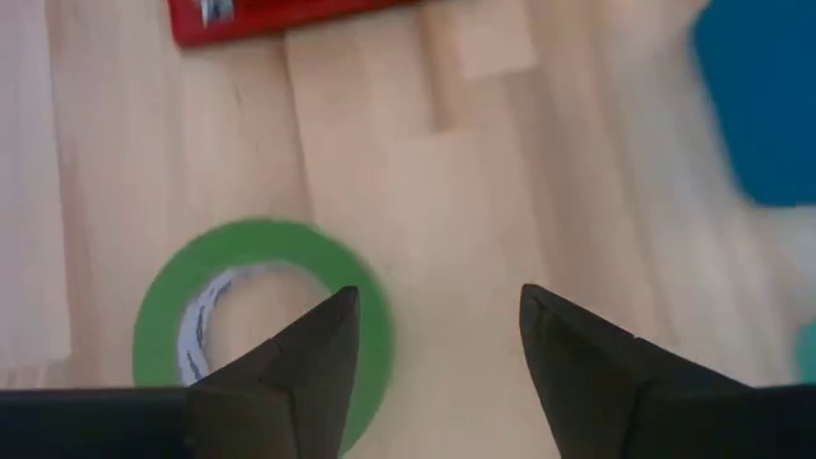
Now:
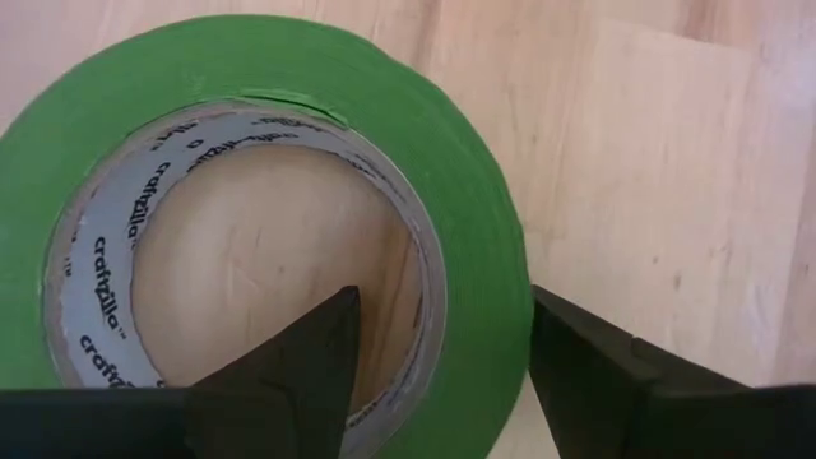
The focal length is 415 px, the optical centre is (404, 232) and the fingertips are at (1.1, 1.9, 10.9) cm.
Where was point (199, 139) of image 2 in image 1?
[213, 289]
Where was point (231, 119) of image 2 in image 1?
[224, 279]
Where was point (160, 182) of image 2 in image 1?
[203, 316]
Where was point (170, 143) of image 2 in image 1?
[202, 296]
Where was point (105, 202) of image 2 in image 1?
[183, 336]
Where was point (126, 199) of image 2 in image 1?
[192, 330]
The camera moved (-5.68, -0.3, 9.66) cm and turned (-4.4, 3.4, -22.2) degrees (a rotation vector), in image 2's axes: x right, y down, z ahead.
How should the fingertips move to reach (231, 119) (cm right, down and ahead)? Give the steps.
Match in image 1: (224, 279)
Lens distortion: small
Without the rotation = (224, 279) rotated by (4.4, -3.4, 22.2) degrees = (196, 170)
Shift in y = 170 - 119 = 51 px
Pixels from centre = 170 - 232 = -62 px
Depth = (focal length * move down - pixels from centre * move ahead) / shift = (415 * (-0.3) - (-62) * 9.66) / 51 = (-124.5 - (-598.92)) / 51 = 474.42 / 51 = 9.3 cm
Right of the camera = (x - centre x) * depth / focal length = (231 - 404) * 9.3 / 415 = -3.9 cm
Down from the camera = (y - centre y) * depth / focal length = (119 - 232) * 9.3 / 415 = -2.5 cm
From the fingertips = (right, down, depth) - fingertips = (-3.9, -2.5, 9.3) - (1.1, 1.9, 10.9) = (-5.0, -4.4, -1.6) cm
Between the fingers? no
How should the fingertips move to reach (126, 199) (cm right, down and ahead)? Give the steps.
Match in image 1: (192, 330)
Lens distortion: small, but there's too little parallax to triangulate reliably
Depth ≈ 9.8 cm
Right of the camera = (x - centre x) * depth / focal length = (126 - 404) * 9.8 / 415 = -6.6 cm
Down from the camera = (y - centre y) * depth / focal length = (199 - 232) * 9.8 / 415 = -0.8 cm
From the fingertips = (right, down, depth) - fingertips = (-6.6, -0.8, 9.8) - (1.1, 1.9, 10.9) = (-7.7, -2.7, -1.1) cm
Between the fingers? no
